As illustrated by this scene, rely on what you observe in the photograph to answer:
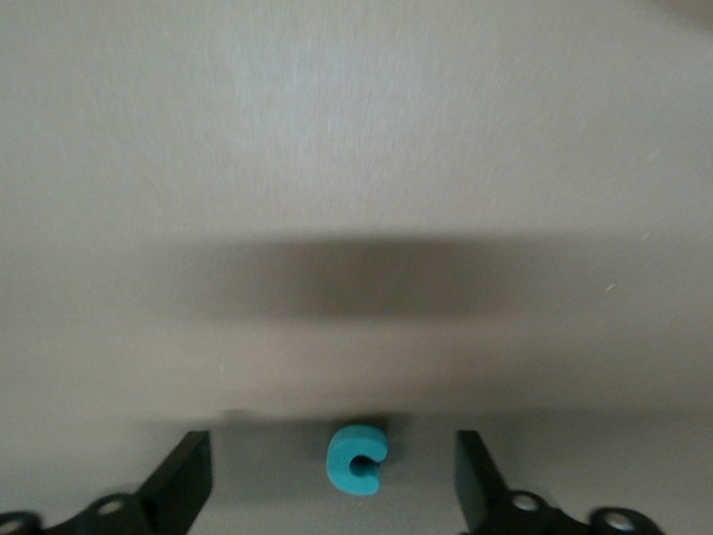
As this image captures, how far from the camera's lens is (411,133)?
0.506 feet

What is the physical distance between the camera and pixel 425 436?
0.17m

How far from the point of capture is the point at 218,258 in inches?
6.41

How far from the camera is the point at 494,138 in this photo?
0.505 ft

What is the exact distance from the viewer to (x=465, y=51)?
0.15 m

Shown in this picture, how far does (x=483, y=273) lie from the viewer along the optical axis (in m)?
0.16

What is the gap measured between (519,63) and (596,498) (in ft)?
0.56

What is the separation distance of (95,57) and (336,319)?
122 millimetres

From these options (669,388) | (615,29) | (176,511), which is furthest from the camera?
(669,388)

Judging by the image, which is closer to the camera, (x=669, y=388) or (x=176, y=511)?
(x=176, y=511)

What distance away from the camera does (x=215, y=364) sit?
0.17 m

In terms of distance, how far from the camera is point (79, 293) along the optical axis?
16.6 cm

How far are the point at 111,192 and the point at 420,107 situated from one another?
0.371 ft

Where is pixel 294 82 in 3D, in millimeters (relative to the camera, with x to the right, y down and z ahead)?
(-21, -63, 152)

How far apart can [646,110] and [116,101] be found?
7.19 inches

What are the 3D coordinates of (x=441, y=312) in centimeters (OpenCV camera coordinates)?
(3.2, 1.7, 16.5)

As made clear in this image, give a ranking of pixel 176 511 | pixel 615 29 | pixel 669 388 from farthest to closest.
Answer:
pixel 669 388, pixel 615 29, pixel 176 511

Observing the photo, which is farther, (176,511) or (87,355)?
(87,355)

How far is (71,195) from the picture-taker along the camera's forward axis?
0.524ft

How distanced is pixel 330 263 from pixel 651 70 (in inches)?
5.04

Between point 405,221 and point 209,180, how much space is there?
71 millimetres

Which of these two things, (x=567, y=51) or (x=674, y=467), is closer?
(x=567, y=51)

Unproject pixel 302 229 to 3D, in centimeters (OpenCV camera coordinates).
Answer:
(-1.9, -1.4, 16.0)
